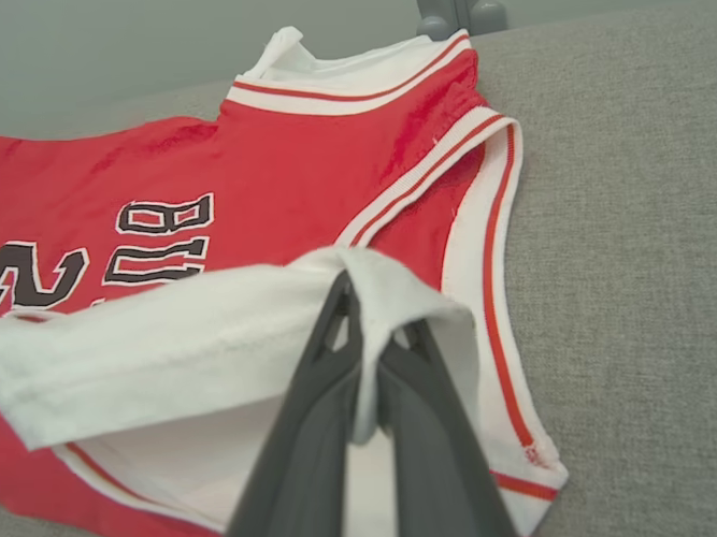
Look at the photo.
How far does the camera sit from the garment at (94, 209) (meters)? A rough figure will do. Roughly 0.29 meters
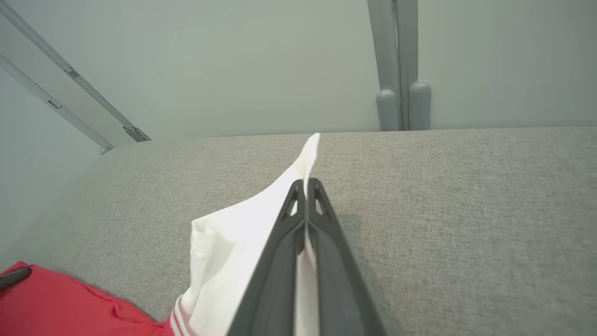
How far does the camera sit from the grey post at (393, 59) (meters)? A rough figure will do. Roughly 0.41 meters
